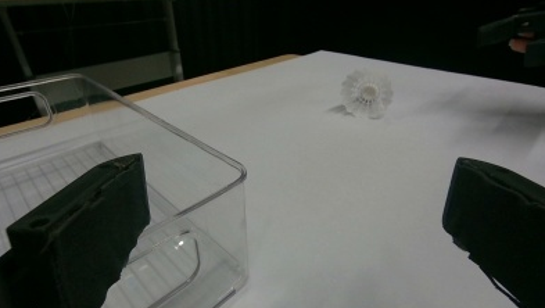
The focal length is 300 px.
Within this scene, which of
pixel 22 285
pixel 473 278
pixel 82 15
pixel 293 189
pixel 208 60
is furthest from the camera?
pixel 208 60

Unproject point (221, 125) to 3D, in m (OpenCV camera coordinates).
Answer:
(-0.063, -0.035, 0.369)

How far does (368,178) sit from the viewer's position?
0.904 ft

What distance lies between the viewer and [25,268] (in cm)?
5.2

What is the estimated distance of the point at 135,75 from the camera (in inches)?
58.83

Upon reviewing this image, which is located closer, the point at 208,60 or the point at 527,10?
the point at 527,10

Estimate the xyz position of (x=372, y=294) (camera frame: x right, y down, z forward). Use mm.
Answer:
(58, 82, 176)

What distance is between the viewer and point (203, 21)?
1554 millimetres

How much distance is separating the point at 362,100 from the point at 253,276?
0.949ft

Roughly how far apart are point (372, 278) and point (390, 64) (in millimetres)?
531

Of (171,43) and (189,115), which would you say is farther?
(171,43)

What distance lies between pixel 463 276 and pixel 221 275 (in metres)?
0.150

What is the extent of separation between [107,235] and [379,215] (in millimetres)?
206

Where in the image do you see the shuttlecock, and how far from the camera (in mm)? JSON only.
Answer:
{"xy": [366, 93], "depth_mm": 396}

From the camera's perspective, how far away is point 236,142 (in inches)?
13.08

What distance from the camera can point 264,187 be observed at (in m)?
0.262

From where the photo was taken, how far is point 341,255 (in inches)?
7.84

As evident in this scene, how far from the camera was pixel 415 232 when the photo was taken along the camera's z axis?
218mm
